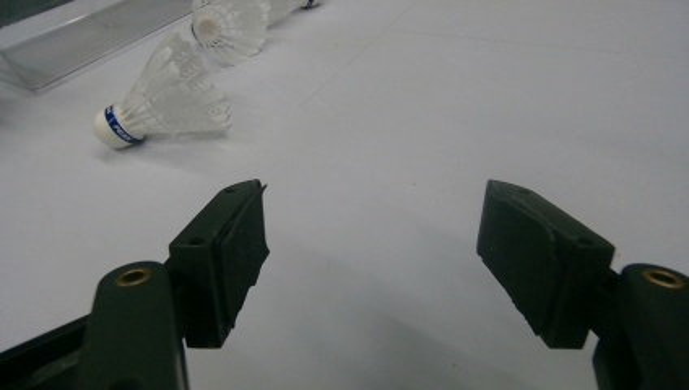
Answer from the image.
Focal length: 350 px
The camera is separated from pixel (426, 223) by 158 mm.
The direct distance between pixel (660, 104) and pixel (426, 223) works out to 164 mm.
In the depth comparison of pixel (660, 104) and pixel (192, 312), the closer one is pixel (192, 312).
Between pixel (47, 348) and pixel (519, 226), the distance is 94 mm.
